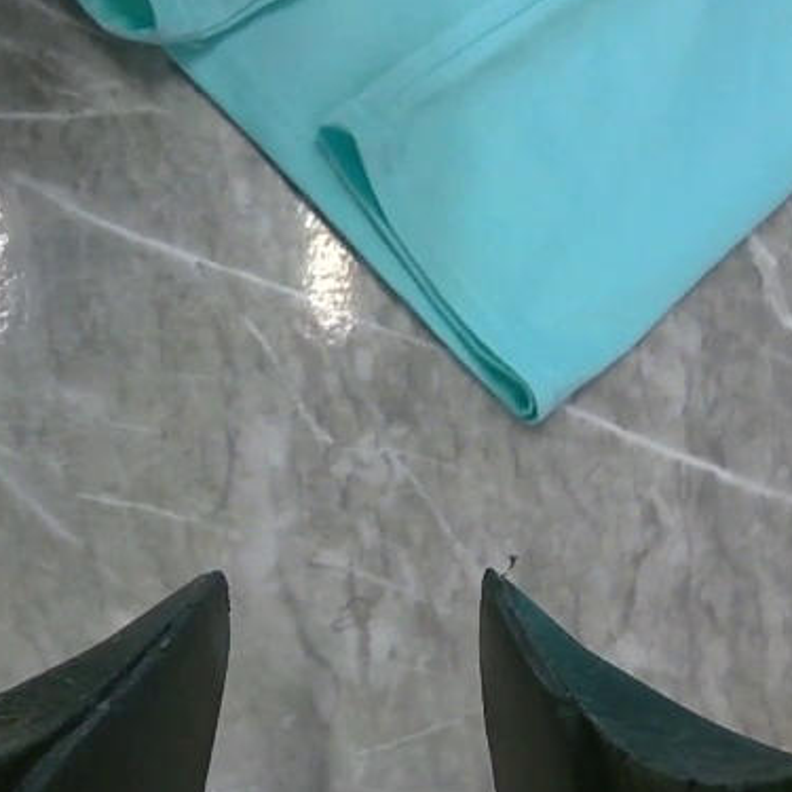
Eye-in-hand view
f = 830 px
- How far forward of the tool tip is the teal cloth @ (539, 159), along the tool axis, in centimeters?
- roughly 17.3 centimeters
